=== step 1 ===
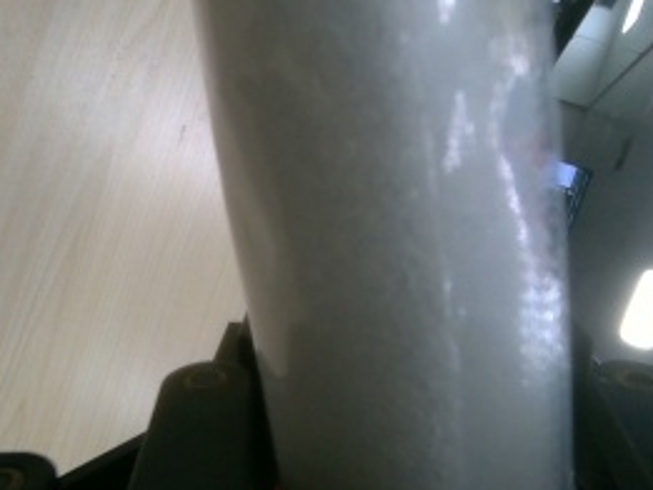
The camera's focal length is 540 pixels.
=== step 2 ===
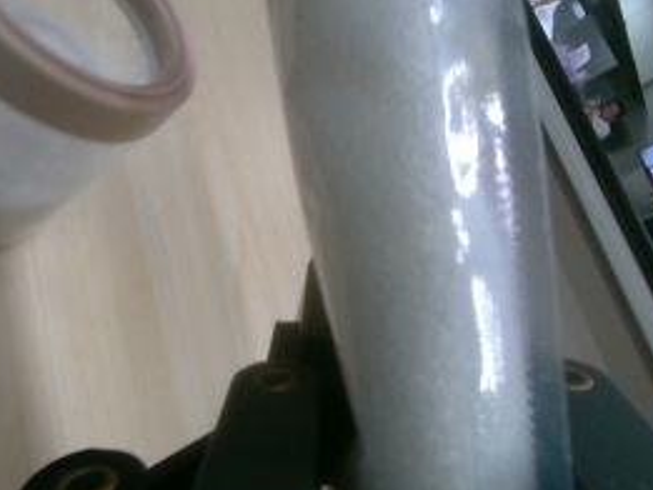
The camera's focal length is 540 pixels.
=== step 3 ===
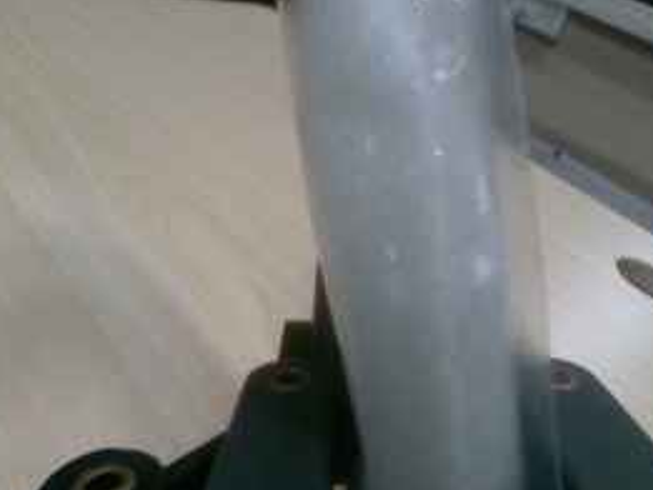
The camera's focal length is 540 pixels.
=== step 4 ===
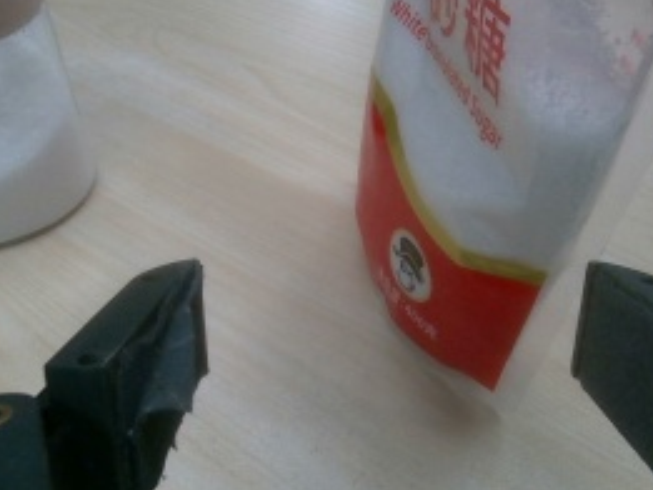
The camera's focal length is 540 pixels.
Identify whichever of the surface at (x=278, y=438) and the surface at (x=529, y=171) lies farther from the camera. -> surface at (x=278, y=438)
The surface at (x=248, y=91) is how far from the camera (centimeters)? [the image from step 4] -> 29.4
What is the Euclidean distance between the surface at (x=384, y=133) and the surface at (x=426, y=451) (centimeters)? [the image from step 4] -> 9.5
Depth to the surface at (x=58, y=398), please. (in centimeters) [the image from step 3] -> 17.9
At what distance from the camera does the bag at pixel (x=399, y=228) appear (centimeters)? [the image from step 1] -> 5.9
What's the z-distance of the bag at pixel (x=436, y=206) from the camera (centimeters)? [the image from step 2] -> 6.1
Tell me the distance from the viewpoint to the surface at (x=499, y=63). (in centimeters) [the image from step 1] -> 5.9
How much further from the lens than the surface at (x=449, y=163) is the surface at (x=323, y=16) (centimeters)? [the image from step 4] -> 23.1
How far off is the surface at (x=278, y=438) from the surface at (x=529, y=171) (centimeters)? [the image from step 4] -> 10.4
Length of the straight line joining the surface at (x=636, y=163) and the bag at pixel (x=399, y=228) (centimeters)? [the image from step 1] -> 376.6
